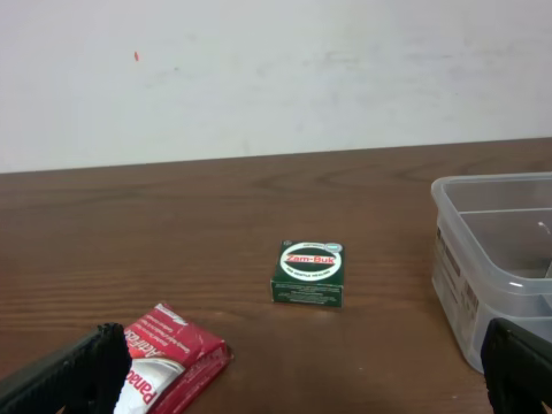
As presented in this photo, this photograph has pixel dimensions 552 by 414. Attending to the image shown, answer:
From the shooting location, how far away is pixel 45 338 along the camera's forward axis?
0.33 m

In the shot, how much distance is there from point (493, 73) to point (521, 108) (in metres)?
0.08

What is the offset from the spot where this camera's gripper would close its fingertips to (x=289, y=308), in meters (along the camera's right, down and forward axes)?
(0.008, 0.056, 0.234)

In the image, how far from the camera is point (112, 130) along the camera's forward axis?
601 millimetres

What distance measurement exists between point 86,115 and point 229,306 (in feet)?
1.38

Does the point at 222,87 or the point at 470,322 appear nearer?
the point at 470,322

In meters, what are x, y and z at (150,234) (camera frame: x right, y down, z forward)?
(-0.149, 0.032, 0.452)

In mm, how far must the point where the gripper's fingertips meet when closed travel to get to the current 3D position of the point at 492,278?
165

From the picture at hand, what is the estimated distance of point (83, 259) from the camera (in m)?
0.42

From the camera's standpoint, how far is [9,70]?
0.56m

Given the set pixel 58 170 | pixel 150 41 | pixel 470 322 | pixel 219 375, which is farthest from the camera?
pixel 58 170

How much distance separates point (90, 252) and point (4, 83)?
329 mm

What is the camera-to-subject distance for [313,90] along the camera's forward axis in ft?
1.85

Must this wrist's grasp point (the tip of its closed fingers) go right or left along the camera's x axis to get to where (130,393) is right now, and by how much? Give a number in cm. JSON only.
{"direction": "left", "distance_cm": 9.3}

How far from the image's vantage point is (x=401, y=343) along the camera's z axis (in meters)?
0.29

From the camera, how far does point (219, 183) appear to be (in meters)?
0.55

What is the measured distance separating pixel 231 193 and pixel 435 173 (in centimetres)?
29.0

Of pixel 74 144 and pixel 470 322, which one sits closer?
pixel 470 322

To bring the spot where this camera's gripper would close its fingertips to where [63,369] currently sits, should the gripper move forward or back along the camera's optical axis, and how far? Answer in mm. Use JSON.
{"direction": "back", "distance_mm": 22}

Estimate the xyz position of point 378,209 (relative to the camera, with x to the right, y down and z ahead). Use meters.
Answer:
(0.127, 0.004, 0.453)

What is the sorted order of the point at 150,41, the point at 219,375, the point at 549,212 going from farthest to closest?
1. the point at 150,41
2. the point at 549,212
3. the point at 219,375

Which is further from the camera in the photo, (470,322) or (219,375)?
(219,375)

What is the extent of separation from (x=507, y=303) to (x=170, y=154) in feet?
1.75

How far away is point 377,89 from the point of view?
0.56 meters

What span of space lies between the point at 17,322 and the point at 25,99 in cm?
38.0

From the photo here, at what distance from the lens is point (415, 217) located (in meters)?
0.43

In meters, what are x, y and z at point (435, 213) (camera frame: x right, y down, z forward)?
(0.190, 0.008, 0.435)
